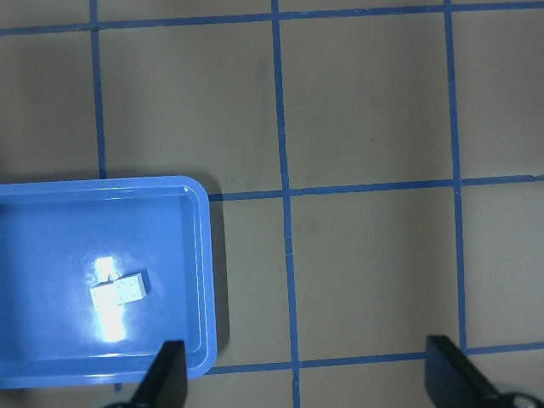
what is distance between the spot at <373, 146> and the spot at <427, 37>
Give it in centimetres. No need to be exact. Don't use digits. seventeen centimetres
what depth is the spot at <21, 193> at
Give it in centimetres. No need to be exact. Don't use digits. fifty centimetres
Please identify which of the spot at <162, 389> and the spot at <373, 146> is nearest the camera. the spot at <162, 389>
